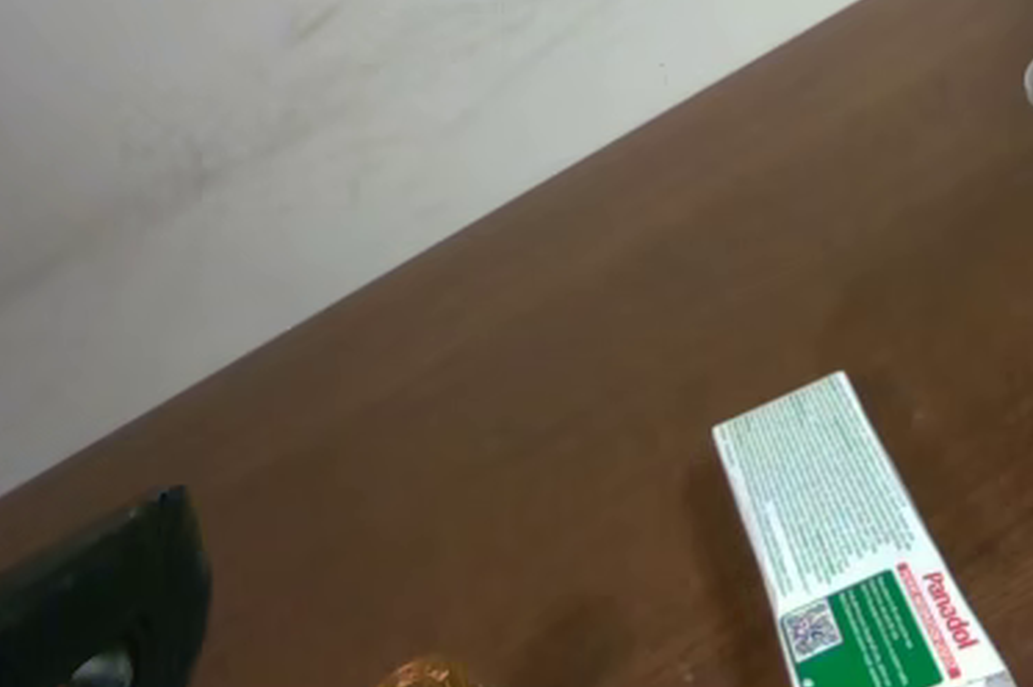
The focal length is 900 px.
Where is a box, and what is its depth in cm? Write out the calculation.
Position in the image: (882, 632)
Endpoints: (772, 613), (926, 536)
Span in pixels = √((926 - 772)² + (613 - 536)²) = 172 px
True span ≈ 4.7 cm
Depth = focal length · true span / span in pixels = 900 · 4.7 / 172 = 24.6 cm
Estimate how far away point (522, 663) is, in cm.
31.2
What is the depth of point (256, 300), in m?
0.626
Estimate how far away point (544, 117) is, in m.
0.624
